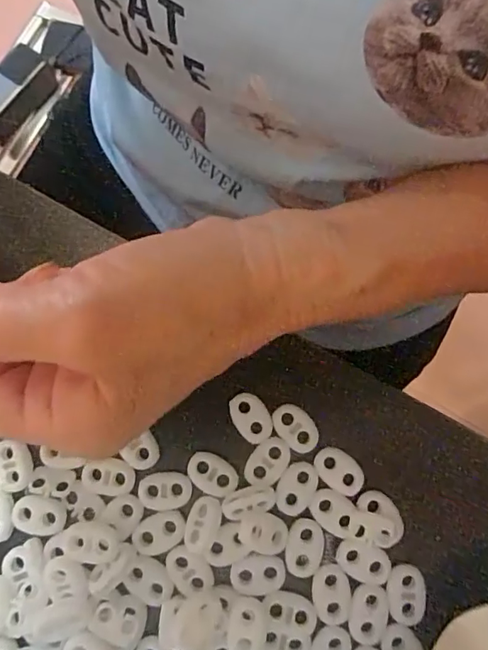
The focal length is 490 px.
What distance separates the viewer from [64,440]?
0.470 ft

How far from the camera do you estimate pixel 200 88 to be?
0.22m

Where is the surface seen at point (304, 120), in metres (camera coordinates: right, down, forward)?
(0.024, -0.082, 0.198)

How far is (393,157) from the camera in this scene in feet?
0.64

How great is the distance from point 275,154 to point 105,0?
0.315 feet

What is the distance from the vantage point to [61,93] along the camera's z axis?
0.74 m

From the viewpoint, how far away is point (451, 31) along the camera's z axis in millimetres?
136

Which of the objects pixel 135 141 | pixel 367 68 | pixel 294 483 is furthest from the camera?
pixel 135 141

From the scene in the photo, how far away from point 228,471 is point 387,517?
0.224 ft

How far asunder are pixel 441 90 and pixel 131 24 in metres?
0.13

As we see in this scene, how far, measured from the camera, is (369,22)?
14.6 cm

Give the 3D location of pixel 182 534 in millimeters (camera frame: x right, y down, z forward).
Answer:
(-26, 87, 206)

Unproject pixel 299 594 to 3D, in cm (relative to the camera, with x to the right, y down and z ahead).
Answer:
(2.2, 11.0, 20.2)

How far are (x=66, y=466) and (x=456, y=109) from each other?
0.20 meters

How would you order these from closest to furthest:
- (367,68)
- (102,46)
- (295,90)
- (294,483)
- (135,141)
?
(367,68) < (295,90) < (294,483) < (102,46) < (135,141)

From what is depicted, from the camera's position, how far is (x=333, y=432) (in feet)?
0.70

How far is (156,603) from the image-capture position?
20.0 centimetres

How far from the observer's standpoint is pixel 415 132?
17.1cm

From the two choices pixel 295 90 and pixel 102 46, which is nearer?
pixel 295 90

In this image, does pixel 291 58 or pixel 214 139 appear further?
pixel 214 139

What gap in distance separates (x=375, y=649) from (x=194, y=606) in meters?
0.07

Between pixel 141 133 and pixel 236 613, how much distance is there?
0.26 meters
